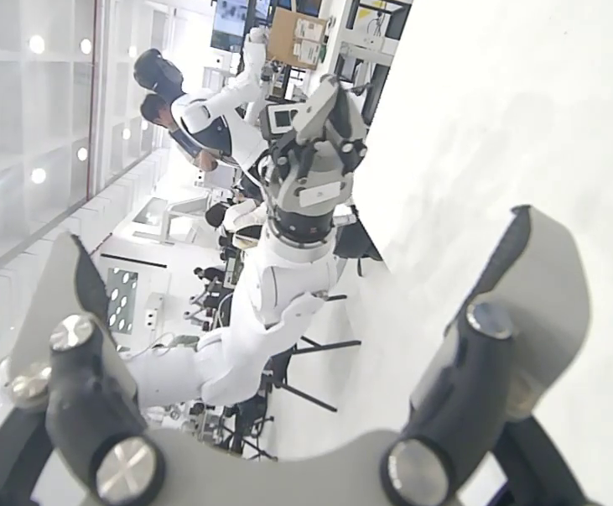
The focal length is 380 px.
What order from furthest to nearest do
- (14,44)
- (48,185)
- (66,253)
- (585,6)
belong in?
(48,185), (14,44), (585,6), (66,253)

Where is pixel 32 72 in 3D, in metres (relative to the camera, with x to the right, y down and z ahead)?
(-2.833, -1.873, 3.622)

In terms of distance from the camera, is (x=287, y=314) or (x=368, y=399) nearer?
(x=287, y=314)

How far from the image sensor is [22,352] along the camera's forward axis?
0.281ft

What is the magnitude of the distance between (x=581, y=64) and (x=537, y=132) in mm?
51

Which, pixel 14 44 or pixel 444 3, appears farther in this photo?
pixel 14 44

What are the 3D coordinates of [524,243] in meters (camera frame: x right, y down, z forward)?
(0.051, -0.003, 0.089)

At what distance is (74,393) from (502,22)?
421 mm

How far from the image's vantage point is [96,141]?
474.6cm

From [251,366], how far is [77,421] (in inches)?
19.33

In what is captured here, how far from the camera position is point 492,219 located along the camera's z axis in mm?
317

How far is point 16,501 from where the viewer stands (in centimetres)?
7.3

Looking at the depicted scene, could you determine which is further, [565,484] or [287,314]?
[287,314]

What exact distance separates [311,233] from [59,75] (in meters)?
4.964

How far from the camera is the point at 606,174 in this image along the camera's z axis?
0.221 m

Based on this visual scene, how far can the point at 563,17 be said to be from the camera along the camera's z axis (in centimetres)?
26.2

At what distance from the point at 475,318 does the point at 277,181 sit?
261mm

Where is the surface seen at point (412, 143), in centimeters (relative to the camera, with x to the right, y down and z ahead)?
(14.2, -15.1, 49.3)

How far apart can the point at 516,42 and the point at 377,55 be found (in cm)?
157.8

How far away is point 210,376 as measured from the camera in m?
0.579

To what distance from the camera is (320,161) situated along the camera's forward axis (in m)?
0.300

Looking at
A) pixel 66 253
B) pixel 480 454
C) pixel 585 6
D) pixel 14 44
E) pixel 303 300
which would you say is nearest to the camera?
pixel 480 454

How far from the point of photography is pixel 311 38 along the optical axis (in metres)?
1.566
